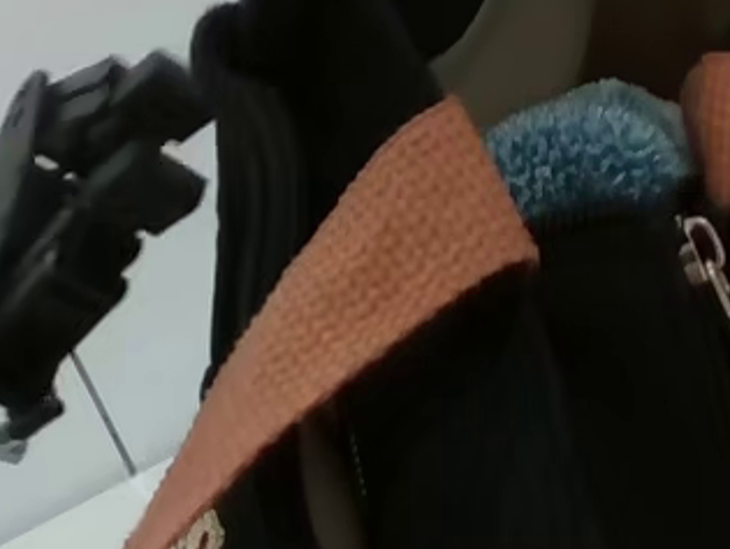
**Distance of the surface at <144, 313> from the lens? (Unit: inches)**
33.3 inches

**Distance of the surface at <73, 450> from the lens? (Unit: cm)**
84.3 centimetres

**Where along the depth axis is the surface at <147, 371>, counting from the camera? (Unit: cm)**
85.1 centimetres

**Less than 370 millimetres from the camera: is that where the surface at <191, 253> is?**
no

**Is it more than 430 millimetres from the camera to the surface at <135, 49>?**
yes

